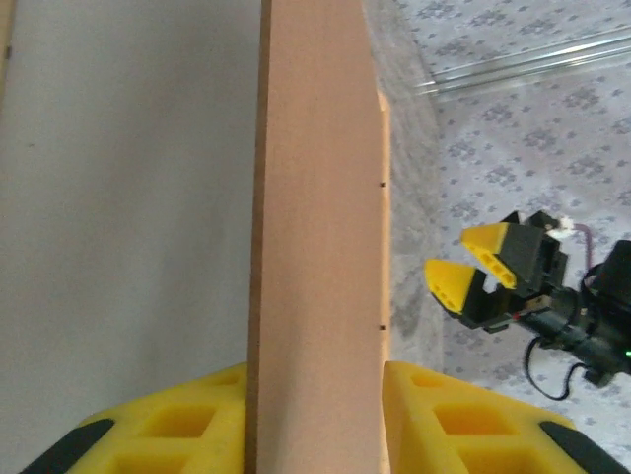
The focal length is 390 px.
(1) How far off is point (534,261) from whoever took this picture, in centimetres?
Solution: Around 33cm.
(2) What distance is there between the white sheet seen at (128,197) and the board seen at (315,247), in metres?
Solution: Estimated: 0.08m.
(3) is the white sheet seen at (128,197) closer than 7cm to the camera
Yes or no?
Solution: No
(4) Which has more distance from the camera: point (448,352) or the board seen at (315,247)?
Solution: Point (448,352) lies farther out.
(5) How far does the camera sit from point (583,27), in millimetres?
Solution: I'd say 594mm.
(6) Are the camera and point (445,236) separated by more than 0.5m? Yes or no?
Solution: Yes
